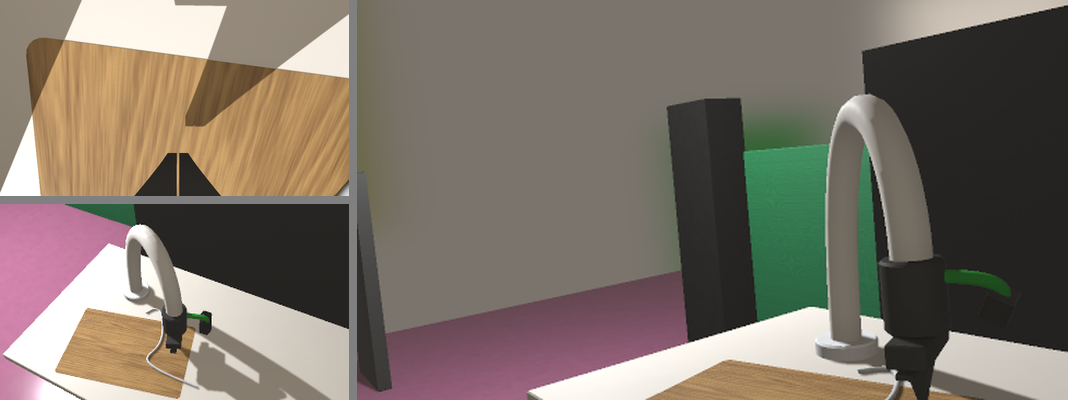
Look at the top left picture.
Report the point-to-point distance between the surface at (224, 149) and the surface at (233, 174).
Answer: 1.8 cm
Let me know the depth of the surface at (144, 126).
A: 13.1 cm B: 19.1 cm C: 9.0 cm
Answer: A
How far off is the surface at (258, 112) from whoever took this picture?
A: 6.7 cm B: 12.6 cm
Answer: B
